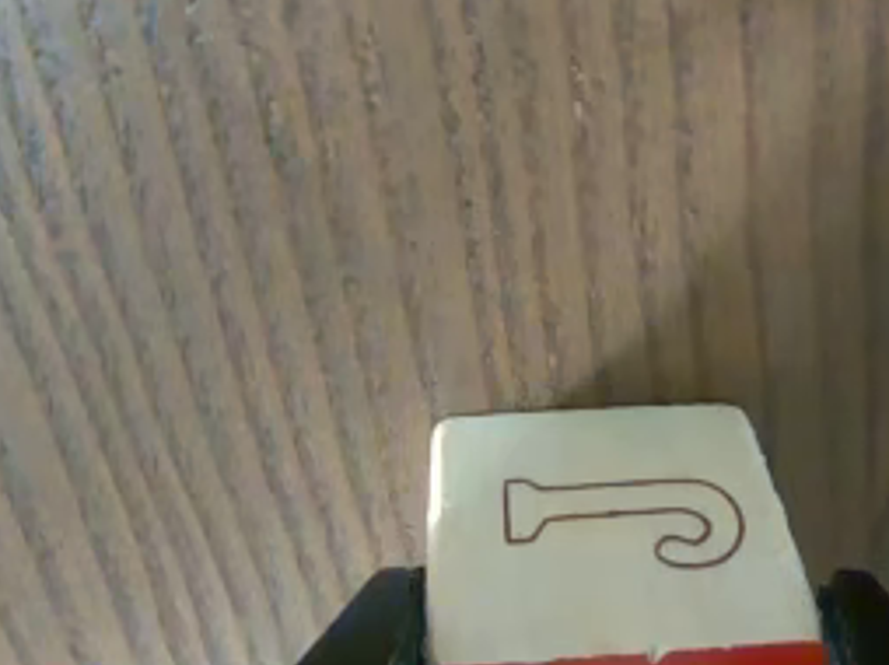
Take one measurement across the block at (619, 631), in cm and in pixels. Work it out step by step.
True span ≈ 2.8 cm
Edge pixels: (428, 631), (817, 631)
Apparent span = 817 - 428 = 389 px
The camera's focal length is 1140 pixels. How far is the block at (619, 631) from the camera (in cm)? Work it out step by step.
Depth = focal length * true span / apparent span = 1140 * 2.8 / 389 = 8.2 cm
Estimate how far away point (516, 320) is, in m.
0.101
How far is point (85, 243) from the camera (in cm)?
9.2
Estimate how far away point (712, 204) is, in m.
0.098
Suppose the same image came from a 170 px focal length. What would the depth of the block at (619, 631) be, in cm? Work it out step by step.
Depth = focal length * true span / apparent span = 170 * 2.8 / 389 = 1.2 cm
